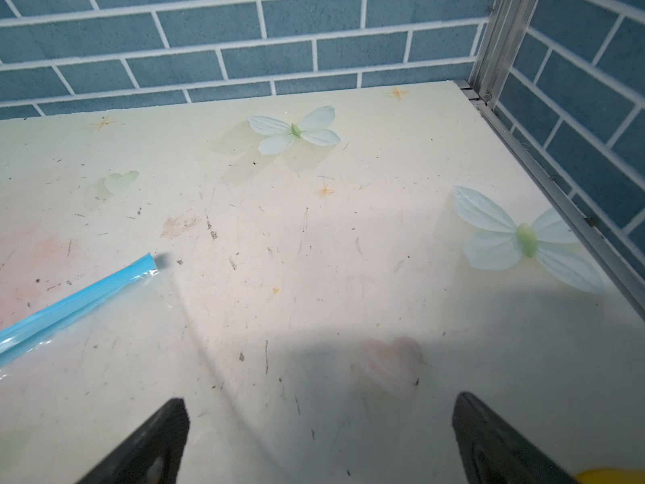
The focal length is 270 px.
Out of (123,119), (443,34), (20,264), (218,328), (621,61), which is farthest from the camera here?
(443,34)

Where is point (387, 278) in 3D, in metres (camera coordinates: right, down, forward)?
(0.045, 0.025, 0.192)

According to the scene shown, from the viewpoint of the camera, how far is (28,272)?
0.206 metres

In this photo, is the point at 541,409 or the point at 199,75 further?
the point at 199,75

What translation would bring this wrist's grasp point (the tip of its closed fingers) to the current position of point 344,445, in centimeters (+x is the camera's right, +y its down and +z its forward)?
(1.4, 4.0, 4.0)

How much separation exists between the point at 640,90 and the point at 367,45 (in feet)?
0.907

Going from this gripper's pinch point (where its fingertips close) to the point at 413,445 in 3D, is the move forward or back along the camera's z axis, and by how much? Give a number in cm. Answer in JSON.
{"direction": "forward", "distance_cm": 4.0}

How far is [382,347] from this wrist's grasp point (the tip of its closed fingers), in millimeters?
80

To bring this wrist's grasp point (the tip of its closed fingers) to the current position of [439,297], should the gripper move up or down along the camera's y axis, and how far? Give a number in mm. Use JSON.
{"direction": "up", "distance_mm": 20}

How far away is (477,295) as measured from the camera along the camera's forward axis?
182mm

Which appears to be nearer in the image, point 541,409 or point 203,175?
point 541,409

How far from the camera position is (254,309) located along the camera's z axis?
0.180 metres

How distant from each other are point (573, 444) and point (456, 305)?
7.9 centimetres

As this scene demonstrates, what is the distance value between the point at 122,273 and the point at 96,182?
146 millimetres

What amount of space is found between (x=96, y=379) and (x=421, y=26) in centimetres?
47.5

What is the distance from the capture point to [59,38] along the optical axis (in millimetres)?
340

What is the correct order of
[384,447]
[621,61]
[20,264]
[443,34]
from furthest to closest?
[443,34] → [621,61] → [20,264] → [384,447]

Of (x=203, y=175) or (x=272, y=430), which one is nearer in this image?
(x=272, y=430)

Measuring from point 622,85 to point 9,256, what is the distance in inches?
21.40

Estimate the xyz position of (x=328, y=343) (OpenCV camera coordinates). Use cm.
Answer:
(0.3, 5.8, 16.5)

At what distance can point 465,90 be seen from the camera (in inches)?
15.50

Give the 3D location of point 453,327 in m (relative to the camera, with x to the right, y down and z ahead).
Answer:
(0.080, 0.050, 0.168)

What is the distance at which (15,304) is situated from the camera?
0.190 meters

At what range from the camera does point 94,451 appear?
13.3 cm

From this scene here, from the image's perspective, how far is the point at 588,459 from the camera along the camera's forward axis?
4.99 inches

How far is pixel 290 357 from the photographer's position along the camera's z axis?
0.160 metres

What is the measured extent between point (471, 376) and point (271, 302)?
0.412 feet
